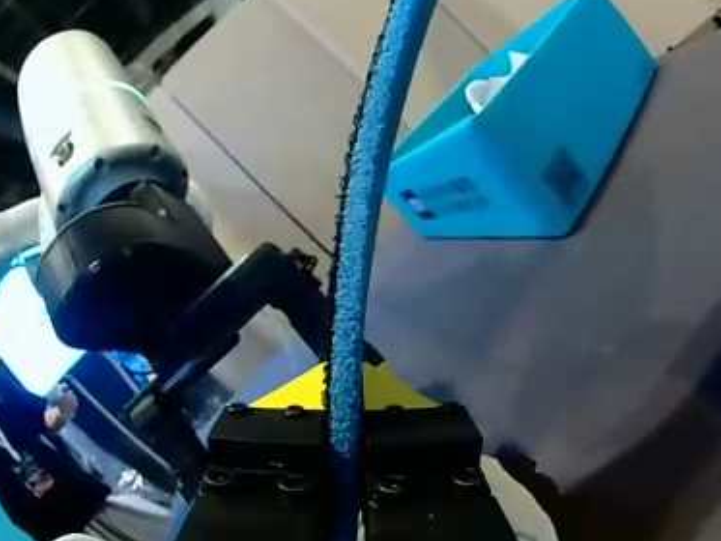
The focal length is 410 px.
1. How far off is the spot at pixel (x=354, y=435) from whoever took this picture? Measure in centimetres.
8.1cm.
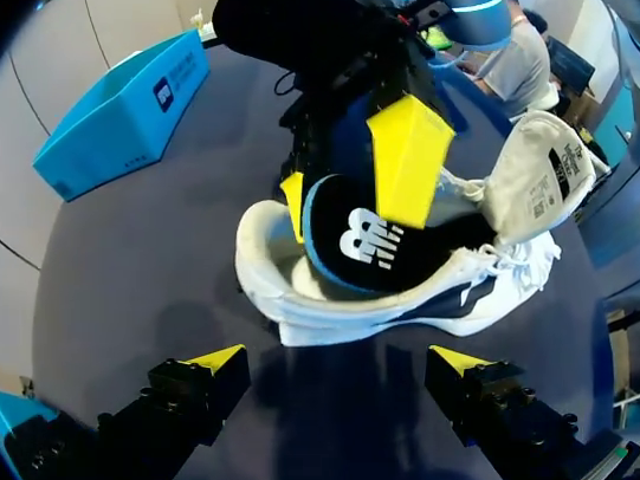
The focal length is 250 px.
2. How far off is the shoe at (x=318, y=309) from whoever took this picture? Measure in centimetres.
12.8cm.
